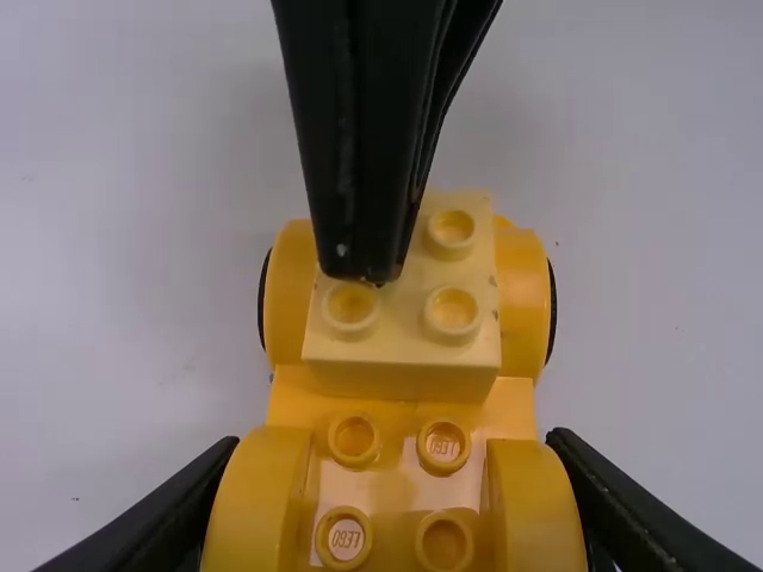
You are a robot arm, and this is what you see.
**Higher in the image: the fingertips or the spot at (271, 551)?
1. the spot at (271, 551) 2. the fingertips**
2.

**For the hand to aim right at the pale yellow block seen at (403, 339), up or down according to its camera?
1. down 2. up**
2.

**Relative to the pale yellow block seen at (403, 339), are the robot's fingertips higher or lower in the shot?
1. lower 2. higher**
1.

